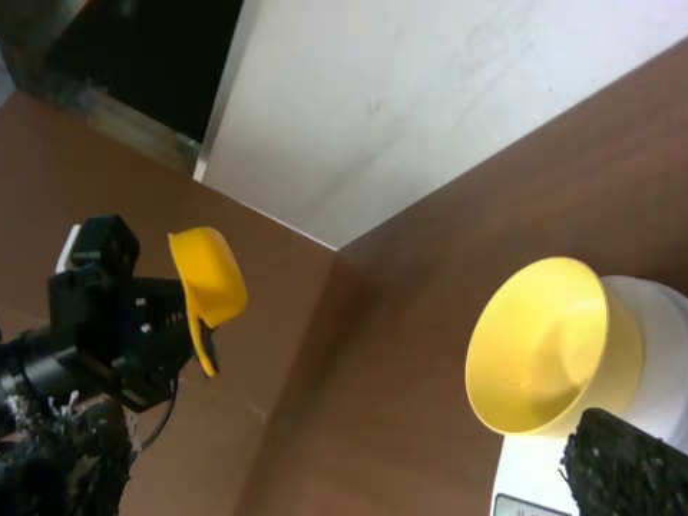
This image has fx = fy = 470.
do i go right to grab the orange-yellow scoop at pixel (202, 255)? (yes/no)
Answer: no
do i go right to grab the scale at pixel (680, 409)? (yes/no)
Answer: yes
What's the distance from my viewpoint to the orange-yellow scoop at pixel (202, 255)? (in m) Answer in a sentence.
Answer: The orange-yellow scoop at pixel (202, 255) appears at a camera distance of 0.278 metres.
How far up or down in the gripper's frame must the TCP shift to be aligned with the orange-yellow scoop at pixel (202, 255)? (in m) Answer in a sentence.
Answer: The gripper's vertical error to the orange-yellow scoop at pixel (202, 255), expressed in its own frame, is 0.044 metres down.
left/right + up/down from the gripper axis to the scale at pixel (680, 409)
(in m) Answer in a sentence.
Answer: Aligning the claw with the scale at pixel (680, 409) in the end effector's frame takes 0.172 metres right and 0.104 metres down.
